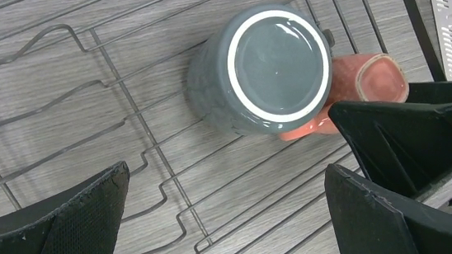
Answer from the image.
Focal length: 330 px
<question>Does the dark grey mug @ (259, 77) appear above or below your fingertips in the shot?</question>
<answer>above</answer>
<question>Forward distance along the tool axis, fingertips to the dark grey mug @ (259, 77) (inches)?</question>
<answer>2.8</answer>
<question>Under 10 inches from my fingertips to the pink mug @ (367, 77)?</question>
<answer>yep</answer>
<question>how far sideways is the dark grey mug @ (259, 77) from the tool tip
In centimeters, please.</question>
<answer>right: 1.7</answer>
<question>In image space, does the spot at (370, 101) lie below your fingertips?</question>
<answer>nope</answer>
